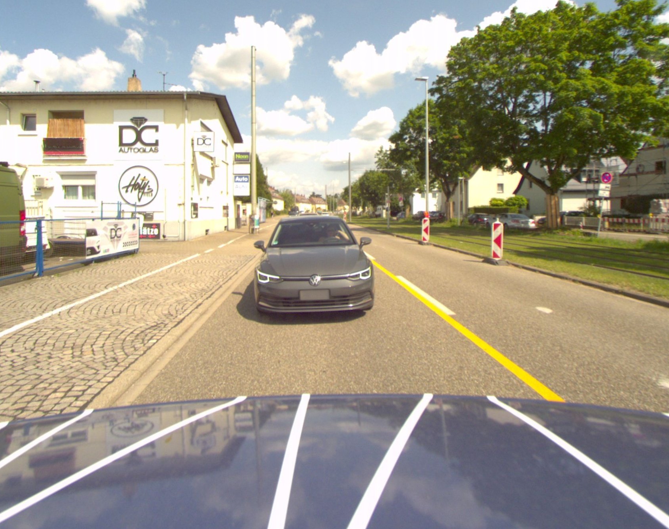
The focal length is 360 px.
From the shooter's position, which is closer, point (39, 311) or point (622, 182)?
point (39, 311)

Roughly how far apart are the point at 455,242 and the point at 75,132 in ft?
64.1

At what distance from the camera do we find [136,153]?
16.5 meters

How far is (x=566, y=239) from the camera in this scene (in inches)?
794

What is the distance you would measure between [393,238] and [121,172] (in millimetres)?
15218

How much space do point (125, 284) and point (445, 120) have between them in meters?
23.2

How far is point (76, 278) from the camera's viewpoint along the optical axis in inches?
327

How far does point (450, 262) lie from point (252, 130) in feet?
52.6

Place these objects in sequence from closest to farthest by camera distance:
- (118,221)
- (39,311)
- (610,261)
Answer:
(39,311) → (118,221) → (610,261)

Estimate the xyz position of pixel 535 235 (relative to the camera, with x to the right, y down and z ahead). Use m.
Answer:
(11.94, -1.87, 22.77)

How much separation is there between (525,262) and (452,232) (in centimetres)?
1653

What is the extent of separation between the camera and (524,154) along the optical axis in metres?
22.9

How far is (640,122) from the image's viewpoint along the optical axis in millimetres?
18910

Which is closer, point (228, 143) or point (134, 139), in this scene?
point (134, 139)

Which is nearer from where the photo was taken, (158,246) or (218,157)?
(158,246)

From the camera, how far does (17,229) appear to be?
686cm

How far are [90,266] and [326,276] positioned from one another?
8.27 m

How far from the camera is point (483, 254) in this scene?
1343cm

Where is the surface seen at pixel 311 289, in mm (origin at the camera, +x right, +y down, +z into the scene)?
(-333, 305, 4795)

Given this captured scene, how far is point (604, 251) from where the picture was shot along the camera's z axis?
50.6 ft

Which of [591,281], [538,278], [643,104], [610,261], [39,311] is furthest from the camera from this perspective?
[643,104]

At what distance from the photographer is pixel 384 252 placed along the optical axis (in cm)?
1411

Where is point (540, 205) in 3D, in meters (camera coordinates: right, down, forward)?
(25.53, -7.71, 47.05)
